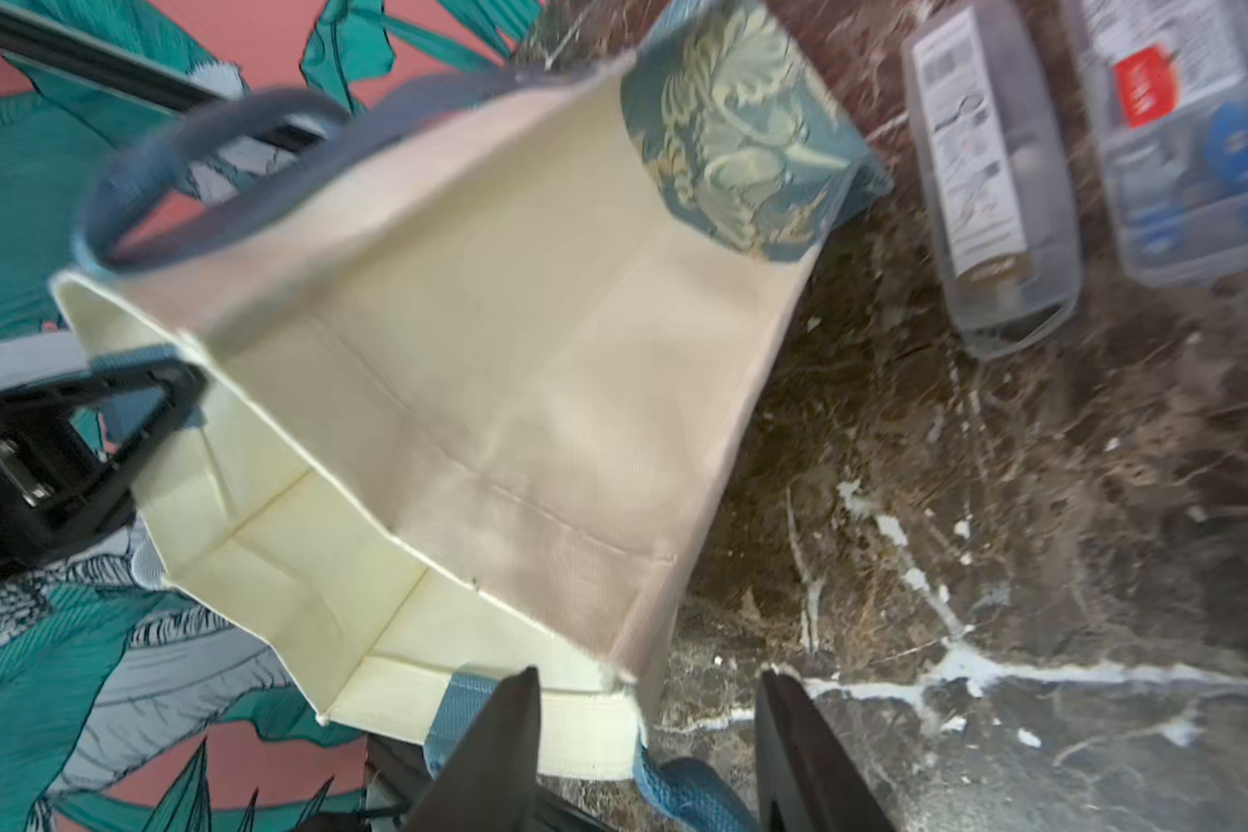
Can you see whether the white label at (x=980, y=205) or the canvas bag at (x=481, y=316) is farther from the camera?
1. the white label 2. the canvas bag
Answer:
1.
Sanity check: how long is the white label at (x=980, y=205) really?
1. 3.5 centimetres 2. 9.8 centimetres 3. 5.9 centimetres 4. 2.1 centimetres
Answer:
2.
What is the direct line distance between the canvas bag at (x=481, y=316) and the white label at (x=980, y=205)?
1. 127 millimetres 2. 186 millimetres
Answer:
2.
